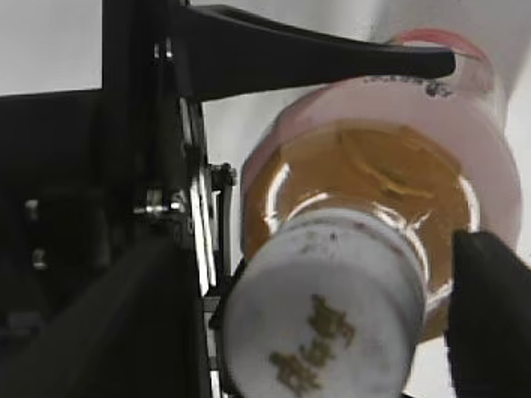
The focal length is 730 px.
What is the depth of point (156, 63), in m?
0.18
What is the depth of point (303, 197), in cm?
13.4
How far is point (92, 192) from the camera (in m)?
0.16
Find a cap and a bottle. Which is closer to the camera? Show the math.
Cap: pixel (326, 305), depth ≈ 9.7 cm
Bottle: pixel (363, 180), depth ≈ 13.0 cm
Depths: 9.7 < 13.0
Closer to the camera: cap
